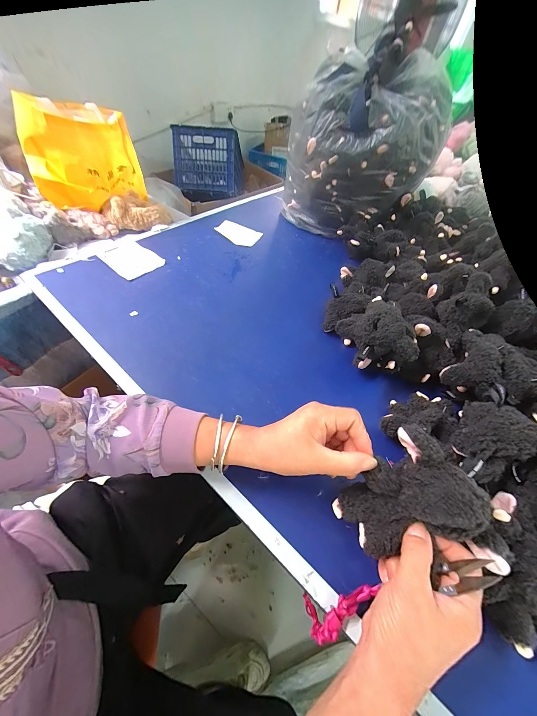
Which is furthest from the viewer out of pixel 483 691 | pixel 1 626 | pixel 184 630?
pixel 184 630

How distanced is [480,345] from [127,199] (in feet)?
2.684

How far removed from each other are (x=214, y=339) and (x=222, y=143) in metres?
1.364

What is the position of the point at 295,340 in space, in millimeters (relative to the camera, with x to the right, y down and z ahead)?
(52, -34, 490)

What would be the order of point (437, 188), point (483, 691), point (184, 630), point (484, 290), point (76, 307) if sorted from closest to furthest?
point (483, 691) → point (484, 290) → point (76, 307) → point (184, 630) → point (437, 188)

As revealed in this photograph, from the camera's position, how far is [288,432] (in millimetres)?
264

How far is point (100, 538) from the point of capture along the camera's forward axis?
0.355m

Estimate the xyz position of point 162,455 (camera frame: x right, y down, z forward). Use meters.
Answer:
(-0.120, 0.110, 0.286)

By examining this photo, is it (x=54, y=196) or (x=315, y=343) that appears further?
(x=54, y=196)

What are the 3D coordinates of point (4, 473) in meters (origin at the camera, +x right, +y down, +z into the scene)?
(-0.224, 0.098, 0.214)

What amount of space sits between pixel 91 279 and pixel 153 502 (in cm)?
44.4

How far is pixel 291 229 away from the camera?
2.493ft

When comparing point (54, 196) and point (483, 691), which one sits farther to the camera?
point (54, 196)

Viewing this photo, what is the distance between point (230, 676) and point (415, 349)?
0.718 meters

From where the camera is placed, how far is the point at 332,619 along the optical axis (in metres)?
0.249

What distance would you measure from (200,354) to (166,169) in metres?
1.522

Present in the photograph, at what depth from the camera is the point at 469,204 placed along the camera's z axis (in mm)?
898

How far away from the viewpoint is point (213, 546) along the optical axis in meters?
0.704

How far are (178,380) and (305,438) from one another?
9.63 inches

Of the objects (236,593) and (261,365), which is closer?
(261,365)

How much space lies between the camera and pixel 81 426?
278mm

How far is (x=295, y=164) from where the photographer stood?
66.6cm

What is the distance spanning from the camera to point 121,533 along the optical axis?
0.360 m
